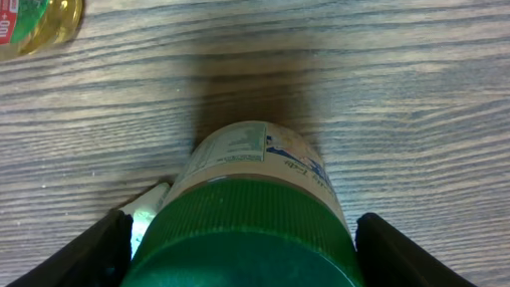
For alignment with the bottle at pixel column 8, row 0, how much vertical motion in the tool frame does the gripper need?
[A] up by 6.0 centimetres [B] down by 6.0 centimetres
A
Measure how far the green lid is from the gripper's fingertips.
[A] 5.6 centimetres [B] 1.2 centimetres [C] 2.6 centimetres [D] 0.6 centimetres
C
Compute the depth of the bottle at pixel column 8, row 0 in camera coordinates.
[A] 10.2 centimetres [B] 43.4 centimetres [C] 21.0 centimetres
A
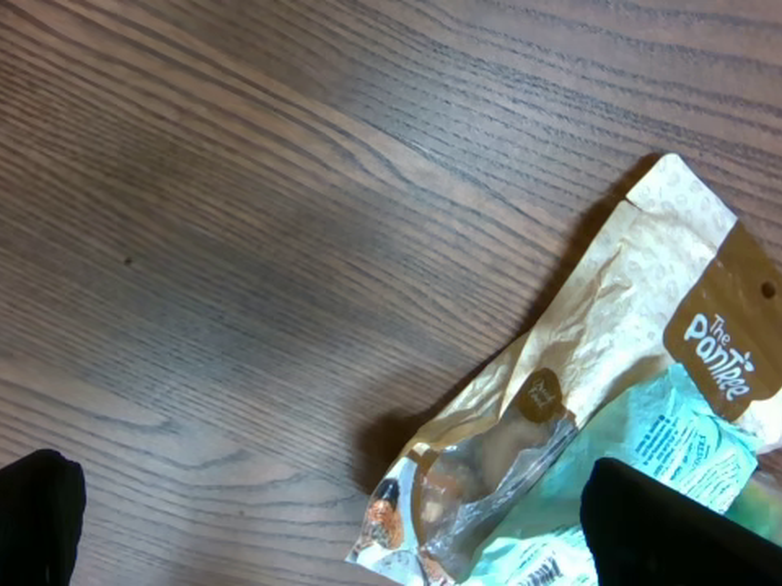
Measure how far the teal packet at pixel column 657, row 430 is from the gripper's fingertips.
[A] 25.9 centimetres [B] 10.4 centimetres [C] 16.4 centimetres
C
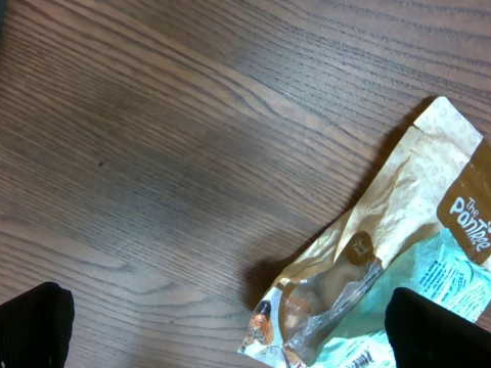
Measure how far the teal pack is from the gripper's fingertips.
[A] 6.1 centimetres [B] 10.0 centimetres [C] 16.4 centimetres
C
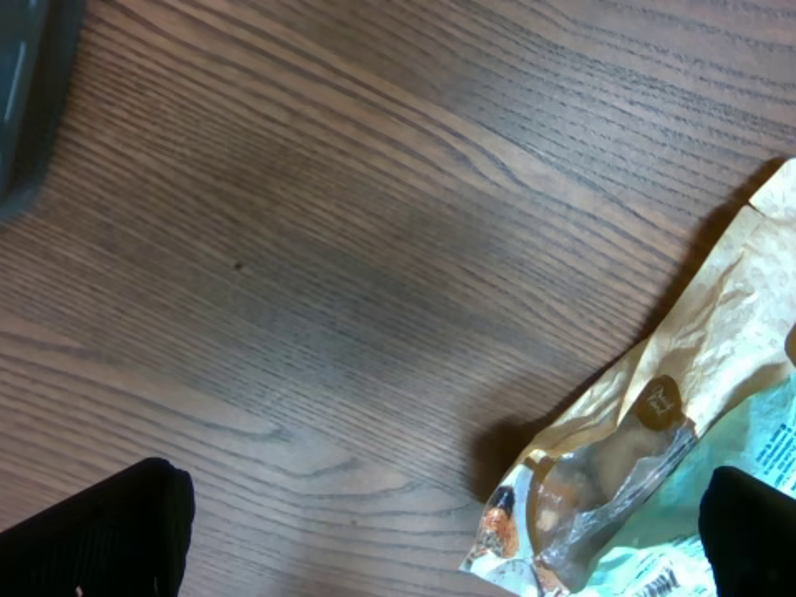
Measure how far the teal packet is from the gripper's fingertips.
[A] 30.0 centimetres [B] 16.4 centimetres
B
